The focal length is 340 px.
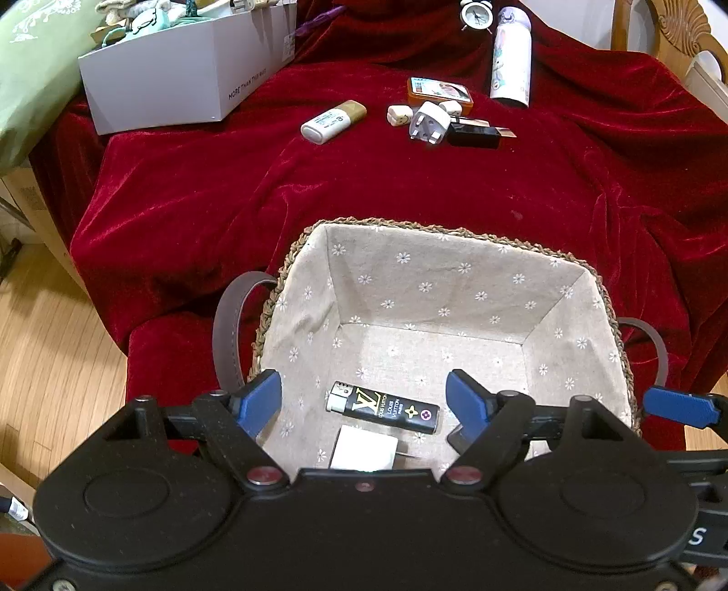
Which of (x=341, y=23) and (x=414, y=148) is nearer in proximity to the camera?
(x=414, y=148)

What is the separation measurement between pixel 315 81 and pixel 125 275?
352mm

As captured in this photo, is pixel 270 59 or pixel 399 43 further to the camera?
pixel 399 43

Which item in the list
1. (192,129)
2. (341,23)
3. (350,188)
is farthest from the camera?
(341,23)

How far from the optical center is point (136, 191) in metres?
0.264

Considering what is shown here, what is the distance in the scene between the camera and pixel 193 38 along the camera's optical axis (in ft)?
0.731

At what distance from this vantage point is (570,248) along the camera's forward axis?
252 mm

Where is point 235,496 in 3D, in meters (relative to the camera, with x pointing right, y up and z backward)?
(-0.024, -0.038, -0.052)

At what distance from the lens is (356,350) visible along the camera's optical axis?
268mm

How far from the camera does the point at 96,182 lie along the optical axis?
29.7 centimetres

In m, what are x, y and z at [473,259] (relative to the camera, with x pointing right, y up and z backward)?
(0.078, 0.026, -0.235)

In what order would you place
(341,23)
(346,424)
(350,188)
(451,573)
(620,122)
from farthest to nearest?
1. (341,23)
2. (620,122)
3. (350,188)
4. (346,424)
5. (451,573)

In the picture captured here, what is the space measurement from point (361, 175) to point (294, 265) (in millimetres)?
125

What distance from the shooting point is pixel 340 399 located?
0.234 metres

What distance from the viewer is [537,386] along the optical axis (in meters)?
0.256

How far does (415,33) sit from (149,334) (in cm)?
54.6

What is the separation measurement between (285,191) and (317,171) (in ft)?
0.139

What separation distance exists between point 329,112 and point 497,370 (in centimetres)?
30.5

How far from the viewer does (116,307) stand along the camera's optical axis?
26.0cm

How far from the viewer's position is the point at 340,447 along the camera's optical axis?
22.0 cm

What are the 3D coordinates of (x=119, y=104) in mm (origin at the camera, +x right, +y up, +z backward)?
(-285, 223, -268)

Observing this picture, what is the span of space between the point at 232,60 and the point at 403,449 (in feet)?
1.330

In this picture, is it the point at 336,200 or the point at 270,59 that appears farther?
the point at 270,59
